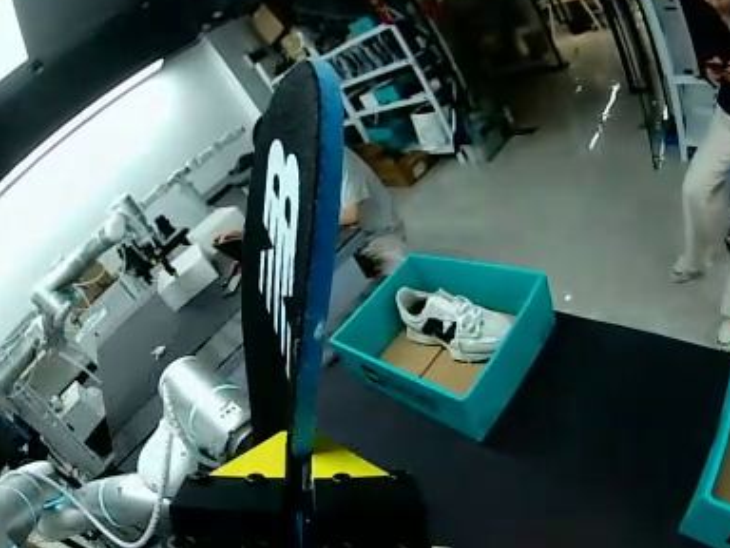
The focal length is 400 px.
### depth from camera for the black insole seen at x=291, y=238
9.9 centimeters

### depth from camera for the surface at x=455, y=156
370.7 centimeters

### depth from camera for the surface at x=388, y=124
388.2 centimeters

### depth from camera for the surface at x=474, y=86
321.3 centimeters

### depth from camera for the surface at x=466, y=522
53.9 centimeters

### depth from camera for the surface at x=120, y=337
205.1 centimeters

